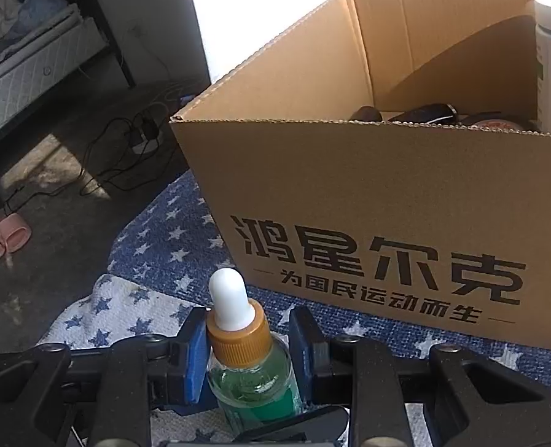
Input: Which object lies further away from the lens, the spot at [8, 93] or the spot at [328, 348]?
Output: the spot at [8, 93]
Input: Checking: how far is the spot at [242, 363] from my camera right now? A rough figure will do.
Output: about 0.12 metres
Input: From where this photo was taken, how far away is the spot at [175, 395]? A rough figure will do.
Output: about 0.09 metres
Input: Depth reading at the spot at [142, 232]? A rough figure will do.
Output: about 0.34 metres
Input: What is the direct line distance between the spot at [242, 363] and the spot at [175, 395]? A rough figure will do.
Output: about 0.03 metres
Input: How far is the spot at [7, 110] from where the picture was taken? A rough figure will do.
Output: about 1.62 metres
